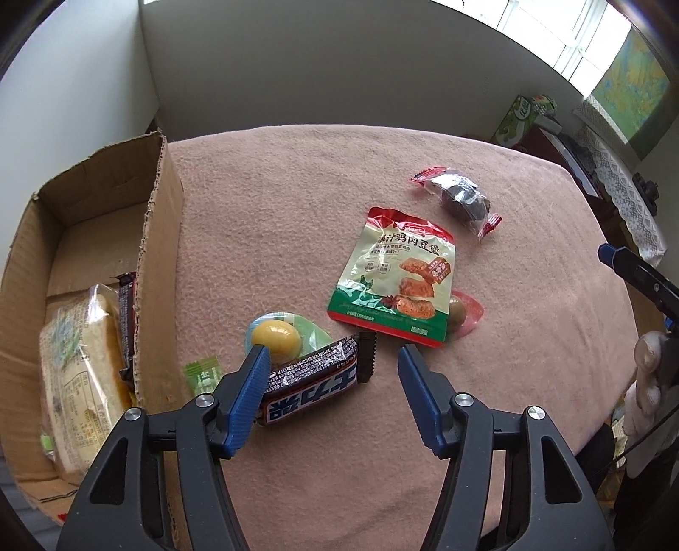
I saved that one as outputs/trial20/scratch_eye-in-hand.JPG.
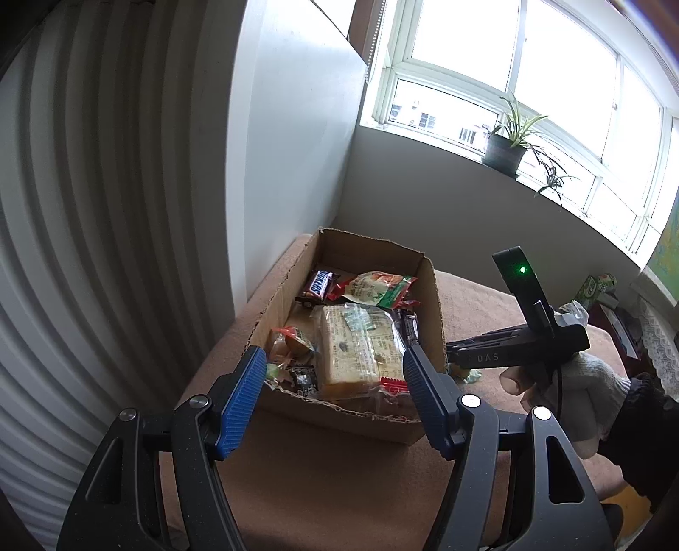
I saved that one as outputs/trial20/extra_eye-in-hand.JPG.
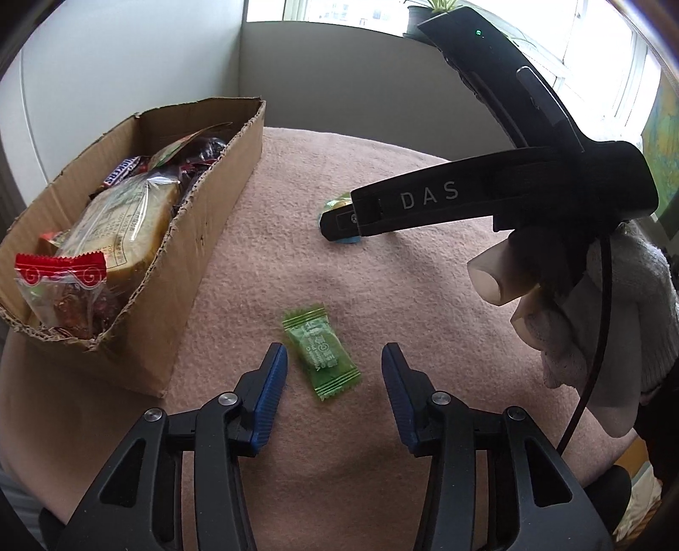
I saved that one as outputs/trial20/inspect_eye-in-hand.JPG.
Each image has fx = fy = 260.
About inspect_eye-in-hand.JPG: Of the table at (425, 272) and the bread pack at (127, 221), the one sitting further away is the table.
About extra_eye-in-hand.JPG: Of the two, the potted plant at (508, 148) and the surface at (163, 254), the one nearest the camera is the surface at (163, 254).
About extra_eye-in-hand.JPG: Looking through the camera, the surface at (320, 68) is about 29 cm away.
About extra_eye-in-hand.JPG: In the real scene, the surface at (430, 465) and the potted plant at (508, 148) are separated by 85 cm, point to point.
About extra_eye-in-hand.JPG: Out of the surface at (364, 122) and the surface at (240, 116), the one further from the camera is the surface at (364, 122).
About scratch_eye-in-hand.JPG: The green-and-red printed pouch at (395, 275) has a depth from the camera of 16 cm.
